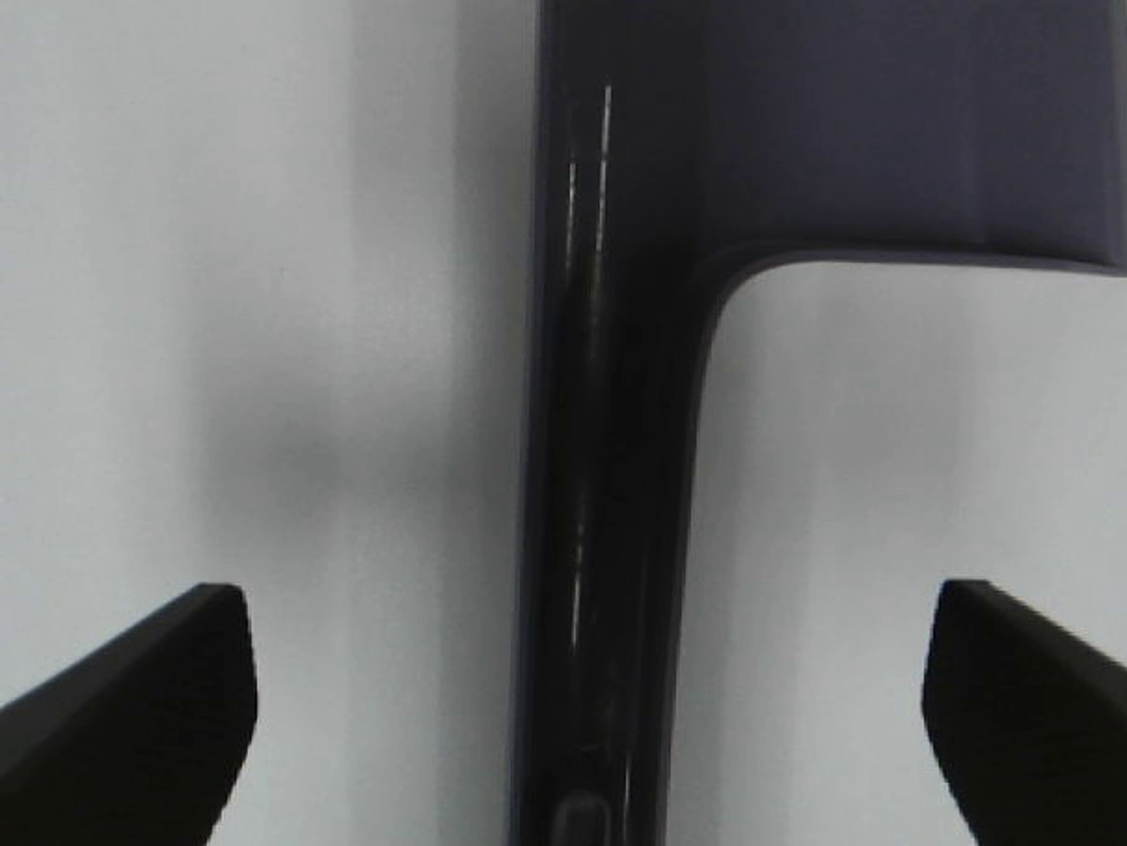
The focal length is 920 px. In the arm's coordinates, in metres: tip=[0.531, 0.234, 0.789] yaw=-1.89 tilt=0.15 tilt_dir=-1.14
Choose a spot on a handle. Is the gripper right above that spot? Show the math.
Handle: pixel (606, 468)
Spot straight below the gripper: (551, 481)
Gap right in the image ≈ 0.011 m
Gap up in the image ≈ 0.003 m
Image right, in the arm's axes = (cos(yaw), sin(yaw)) = (cos(-1.89), sin(-1.89)) = (-0.314, -0.949)
Image up, in the arm's axes = (-sin(yaw), cos(yaw)) = (0.949, -0.314)
Move = gap right × image right + gap up × image up = 0.011 × (-0.314, -0.949) + 0.003 × (0.949, -0.314) = (-0.001, -0.011) m
New position = tip + move = (0.531, 0.234) + (-0.001, -0.011) = (0.530, 0.223) m
Length of the move = √((-0.001)² + (-0.011)²) = 0.011 m
Lined up (within 0.02 m)? 0.011 < 0.02, so yes
